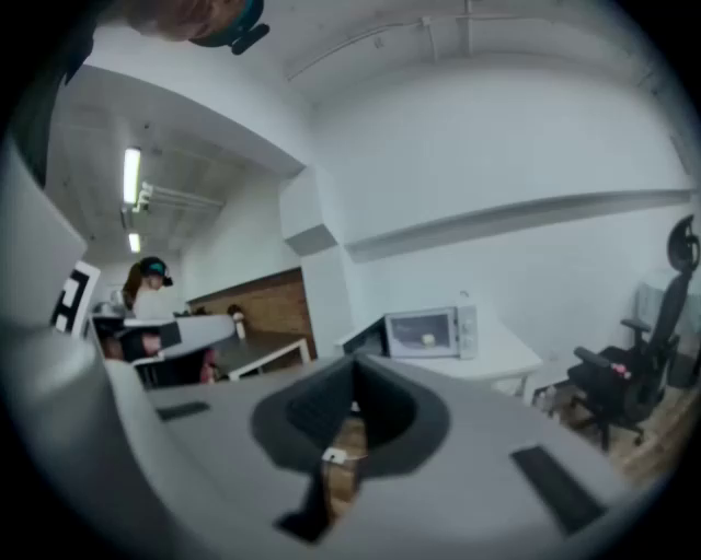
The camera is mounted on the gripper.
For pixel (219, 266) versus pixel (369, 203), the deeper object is pixel (219, 266).
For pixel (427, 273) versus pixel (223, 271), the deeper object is pixel (223, 271).
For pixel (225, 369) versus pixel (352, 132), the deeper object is pixel (352, 132).
